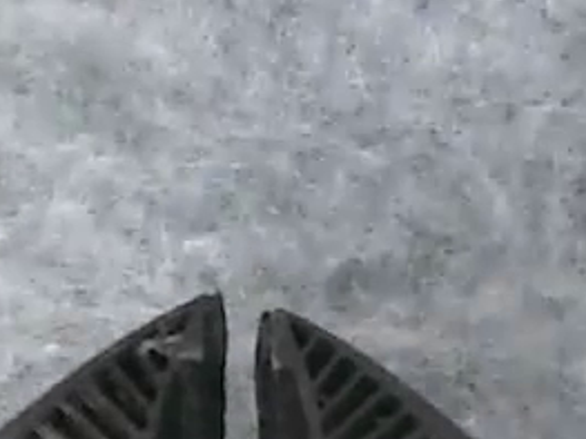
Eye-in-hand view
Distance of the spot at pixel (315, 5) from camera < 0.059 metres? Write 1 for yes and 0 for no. 0
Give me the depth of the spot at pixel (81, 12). about 14.2 centimetres
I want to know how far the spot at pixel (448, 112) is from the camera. about 14.1 centimetres
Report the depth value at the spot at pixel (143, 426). about 10.9 centimetres
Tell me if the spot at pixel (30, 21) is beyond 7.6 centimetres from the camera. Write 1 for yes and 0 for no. 1
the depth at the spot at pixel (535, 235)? about 14.0 centimetres
